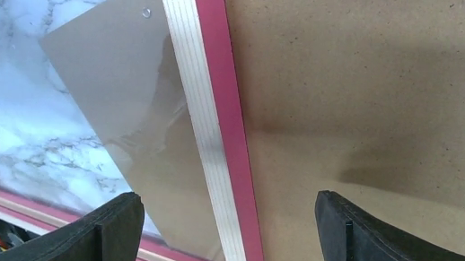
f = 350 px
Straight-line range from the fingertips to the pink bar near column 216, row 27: 7 centimetres.
